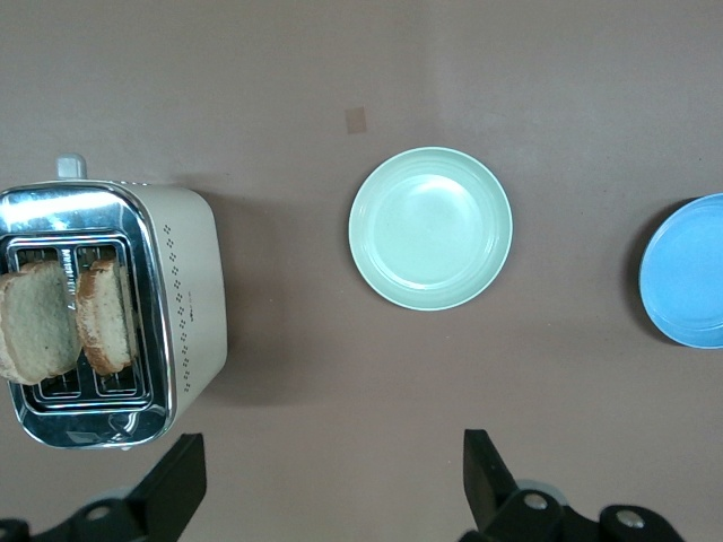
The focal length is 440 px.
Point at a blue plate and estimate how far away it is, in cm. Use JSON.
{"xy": [689, 271], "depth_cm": 55.7}
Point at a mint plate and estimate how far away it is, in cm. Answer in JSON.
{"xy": [429, 226], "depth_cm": 54.8}
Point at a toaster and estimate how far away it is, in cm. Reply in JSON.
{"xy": [186, 294], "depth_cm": 44.0}
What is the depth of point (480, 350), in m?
0.583
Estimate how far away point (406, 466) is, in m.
0.612
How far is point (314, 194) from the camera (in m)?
0.550
